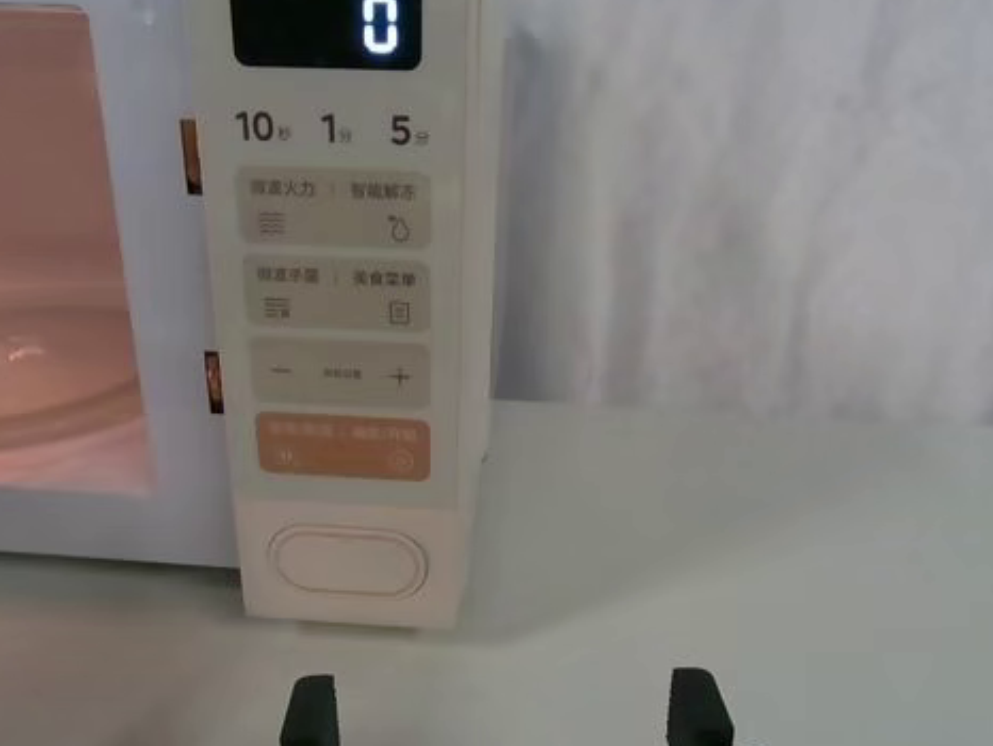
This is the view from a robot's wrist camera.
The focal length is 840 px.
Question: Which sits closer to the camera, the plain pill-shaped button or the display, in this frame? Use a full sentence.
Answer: In the depth comparison of the plain pill-shaped button and the display, the closer one is the display.

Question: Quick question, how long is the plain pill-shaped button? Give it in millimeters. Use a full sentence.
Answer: The overall length of the plain pill-shaped button works out to 58 mm.

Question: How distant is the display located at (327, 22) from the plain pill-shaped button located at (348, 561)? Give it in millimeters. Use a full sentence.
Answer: The distance from the plain pill-shaped button to the display is 176 mm.

